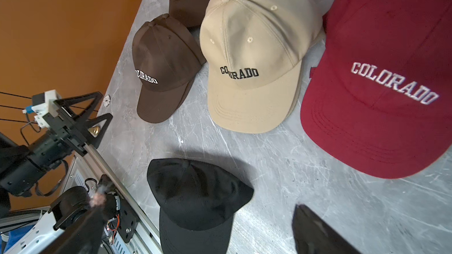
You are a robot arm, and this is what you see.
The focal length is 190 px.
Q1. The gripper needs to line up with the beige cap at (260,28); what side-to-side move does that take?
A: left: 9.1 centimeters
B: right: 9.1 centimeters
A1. B

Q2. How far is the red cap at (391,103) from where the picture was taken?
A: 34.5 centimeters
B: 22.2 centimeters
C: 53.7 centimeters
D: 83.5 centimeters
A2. B

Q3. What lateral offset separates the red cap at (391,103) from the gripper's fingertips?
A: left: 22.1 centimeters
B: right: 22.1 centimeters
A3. B

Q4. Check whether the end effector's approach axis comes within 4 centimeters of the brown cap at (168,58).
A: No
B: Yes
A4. A

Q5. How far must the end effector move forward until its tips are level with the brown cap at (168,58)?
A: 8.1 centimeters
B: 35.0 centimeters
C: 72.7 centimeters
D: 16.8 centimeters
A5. B

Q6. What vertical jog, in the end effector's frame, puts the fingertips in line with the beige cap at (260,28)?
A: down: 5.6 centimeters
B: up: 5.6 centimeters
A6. B

